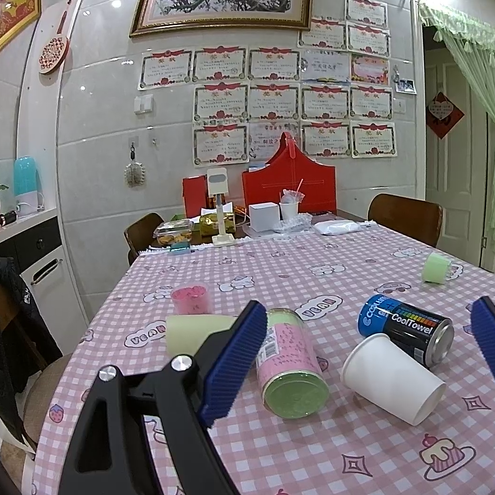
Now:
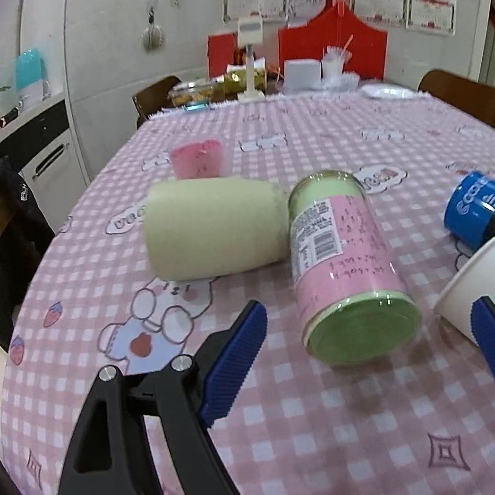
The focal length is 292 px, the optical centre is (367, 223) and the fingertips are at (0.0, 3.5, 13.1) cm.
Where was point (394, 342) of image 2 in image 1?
[316, 402]
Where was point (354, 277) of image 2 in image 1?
[284, 364]
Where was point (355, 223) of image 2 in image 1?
[288, 338]
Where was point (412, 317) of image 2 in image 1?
[322, 386]
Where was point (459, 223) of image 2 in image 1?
[366, 331]
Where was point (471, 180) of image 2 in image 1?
[372, 300]
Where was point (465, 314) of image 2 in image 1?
[359, 386]
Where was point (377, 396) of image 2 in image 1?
[311, 435]
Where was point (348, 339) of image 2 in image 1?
[286, 398]
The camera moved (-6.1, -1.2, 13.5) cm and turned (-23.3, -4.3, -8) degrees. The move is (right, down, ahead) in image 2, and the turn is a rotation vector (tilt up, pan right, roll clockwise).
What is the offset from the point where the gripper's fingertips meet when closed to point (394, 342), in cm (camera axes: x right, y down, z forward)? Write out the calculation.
In image 1: (316, 402)
Lens distortion: too large to triangulate
Depth by eye ≈ 15.8 cm
Right of the camera ≈ 1.5 cm
Down from the camera ≈ 6.8 cm
From the fingertips = (right, down, depth) − fingertips = (1.5, 6.8, 15.8) − (0.0, 3.5, 13.1) = (1.5, 3.3, 2.7) cm
Is that point where the fingertips would close? no
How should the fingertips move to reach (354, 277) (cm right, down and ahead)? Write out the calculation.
In image 1: (284, 364)
Lens distortion: too large to triangulate
Depth by eye ≈ 14.0 cm
Right of the camera = (x − centre x) × depth / focal length = (354 − 367) × 14.0 / 292 = -0.6 cm
Down from the camera = (y − centre y) × depth / focal length = (277 − 223) × 14.0 / 292 = 2.6 cm
From the fingertips = (right, down, depth) − fingertips = (-0.6, 2.6, 14.0) − (0.0, 3.5, 13.1) = (-0.6, -0.9, 0.9) cm
Is that point where the fingertips would close? maybe
